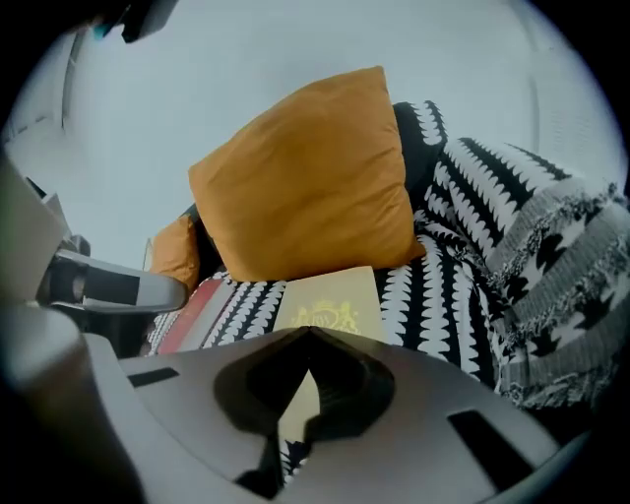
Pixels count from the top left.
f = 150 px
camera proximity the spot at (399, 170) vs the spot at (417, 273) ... the spot at (399, 170)
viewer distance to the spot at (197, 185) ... 289 millimeters
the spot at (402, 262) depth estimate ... 241 millimeters
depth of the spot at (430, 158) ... 241 millimeters
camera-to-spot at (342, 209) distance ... 217 millimeters
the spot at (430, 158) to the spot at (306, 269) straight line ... 357 millimeters
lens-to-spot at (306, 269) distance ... 282 millimeters
